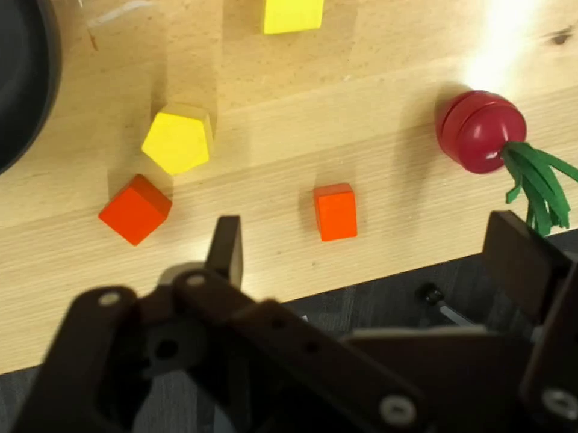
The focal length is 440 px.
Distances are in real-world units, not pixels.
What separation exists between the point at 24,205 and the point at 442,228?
1.093ft

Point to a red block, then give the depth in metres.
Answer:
[135,210], 0.326 metres

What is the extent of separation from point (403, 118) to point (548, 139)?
12.0 centimetres

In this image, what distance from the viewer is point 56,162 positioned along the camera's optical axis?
1.103 ft

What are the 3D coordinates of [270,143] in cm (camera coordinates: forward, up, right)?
(33.6, 5.5, -1.4)

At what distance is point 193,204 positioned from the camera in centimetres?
35.2

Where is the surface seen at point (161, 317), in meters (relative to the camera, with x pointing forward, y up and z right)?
(0.102, -0.023, -0.029)

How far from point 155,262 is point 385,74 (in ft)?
0.770

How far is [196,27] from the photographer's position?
30.5cm

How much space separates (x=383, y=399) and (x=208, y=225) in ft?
0.996

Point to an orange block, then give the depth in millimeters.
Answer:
[336,213], 339 millimeters

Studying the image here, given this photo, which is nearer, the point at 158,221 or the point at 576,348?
the point at 576,348

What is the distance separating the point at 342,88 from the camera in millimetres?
323

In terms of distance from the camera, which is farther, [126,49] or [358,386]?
[126,49]

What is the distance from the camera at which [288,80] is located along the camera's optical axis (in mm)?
319

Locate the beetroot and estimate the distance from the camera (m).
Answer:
[480, 132], 0.291 m

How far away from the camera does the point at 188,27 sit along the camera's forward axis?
0.305 meters

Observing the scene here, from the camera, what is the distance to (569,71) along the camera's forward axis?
32.4 centimetres

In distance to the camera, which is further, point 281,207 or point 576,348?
point 281,207

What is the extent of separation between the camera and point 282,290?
384mm
